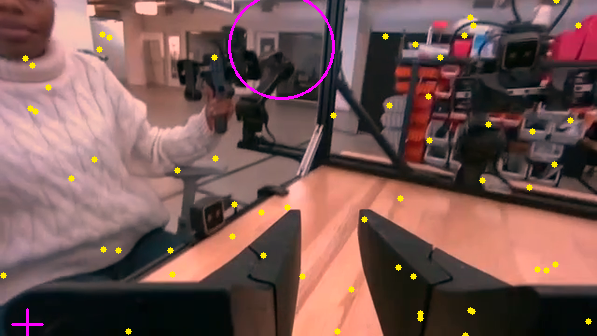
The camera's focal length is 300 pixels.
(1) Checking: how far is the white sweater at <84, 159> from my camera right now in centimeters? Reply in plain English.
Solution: It's 51.4cm away.
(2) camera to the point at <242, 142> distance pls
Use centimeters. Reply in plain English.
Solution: It's about 90.7cm away.
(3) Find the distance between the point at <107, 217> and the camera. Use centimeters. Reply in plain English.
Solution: The point at <107, 217> sits about 54.7cm away.
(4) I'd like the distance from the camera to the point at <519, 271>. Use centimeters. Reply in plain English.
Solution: Its depth is about 41.8cm.
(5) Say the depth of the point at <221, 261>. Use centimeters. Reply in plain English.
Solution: Close to 39.5cm.
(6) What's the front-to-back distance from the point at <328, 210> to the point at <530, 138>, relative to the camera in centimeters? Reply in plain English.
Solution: About 129.5cm further away.
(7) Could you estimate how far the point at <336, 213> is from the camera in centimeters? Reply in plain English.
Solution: It's 55.5cm away.
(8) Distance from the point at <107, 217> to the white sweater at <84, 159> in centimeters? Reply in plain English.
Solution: Close to 11.3cm.
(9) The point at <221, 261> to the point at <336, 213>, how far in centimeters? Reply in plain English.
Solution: That's roughly 23.7cm.
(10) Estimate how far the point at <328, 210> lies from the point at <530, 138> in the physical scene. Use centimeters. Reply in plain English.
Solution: Just about 191.3cm.
